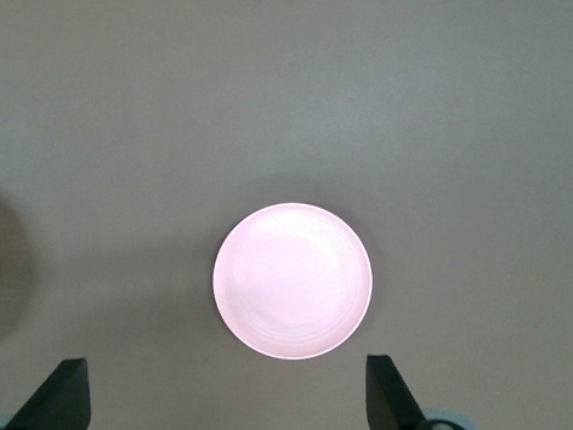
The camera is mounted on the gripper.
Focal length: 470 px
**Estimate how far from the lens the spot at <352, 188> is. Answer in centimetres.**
60.2 centimetres.

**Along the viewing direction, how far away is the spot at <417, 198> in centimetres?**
60.5 centimetres.

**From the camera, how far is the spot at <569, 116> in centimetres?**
59.8 centimetres.

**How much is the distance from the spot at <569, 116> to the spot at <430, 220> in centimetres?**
21.5 centimetres.

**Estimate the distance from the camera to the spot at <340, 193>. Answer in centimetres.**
60.2 centimetres.

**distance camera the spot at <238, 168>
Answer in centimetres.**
59.7 centimetres.

